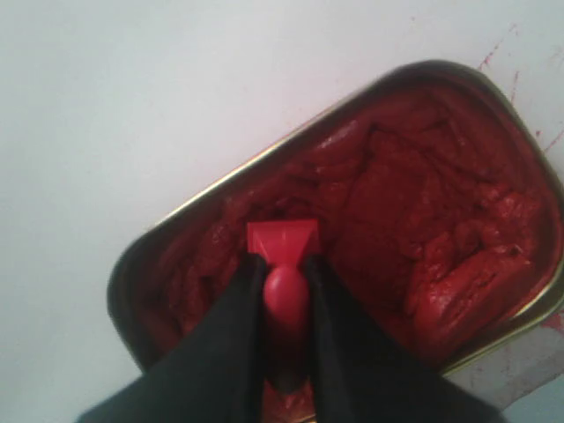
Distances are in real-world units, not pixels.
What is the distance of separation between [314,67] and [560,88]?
3.15 inches

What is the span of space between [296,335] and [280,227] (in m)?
0.03

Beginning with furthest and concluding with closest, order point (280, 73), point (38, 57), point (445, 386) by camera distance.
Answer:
point (38, 57) > point (280, 73) > point (445, 386)

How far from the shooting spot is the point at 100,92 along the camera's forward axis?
180 mm

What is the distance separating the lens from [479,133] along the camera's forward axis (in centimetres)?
13.5

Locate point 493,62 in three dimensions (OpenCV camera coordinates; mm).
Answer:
(70, -43, 144)

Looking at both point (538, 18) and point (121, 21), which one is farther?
point (121, 21)

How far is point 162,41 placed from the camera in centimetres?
17.2

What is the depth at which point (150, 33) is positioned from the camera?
17.3cm

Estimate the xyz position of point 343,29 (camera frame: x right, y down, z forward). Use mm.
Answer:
(22, -58, 155)

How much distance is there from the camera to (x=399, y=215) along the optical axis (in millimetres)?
144

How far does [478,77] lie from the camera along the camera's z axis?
13.9 centimetres

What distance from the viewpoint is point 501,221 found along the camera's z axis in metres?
0.14

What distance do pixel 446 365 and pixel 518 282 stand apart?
0.116 feet

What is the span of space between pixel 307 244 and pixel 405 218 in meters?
0.04

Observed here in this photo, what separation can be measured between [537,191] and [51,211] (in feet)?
0.61

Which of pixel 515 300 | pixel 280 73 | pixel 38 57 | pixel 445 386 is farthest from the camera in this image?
pixel 38 57

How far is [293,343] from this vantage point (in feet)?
0.34

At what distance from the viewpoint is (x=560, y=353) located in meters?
0.14

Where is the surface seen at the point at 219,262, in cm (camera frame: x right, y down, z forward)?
(-2.0, 2.3, 14.4)

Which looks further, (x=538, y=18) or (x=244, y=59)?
(x=244, y=59)

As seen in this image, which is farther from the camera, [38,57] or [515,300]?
[38,57]
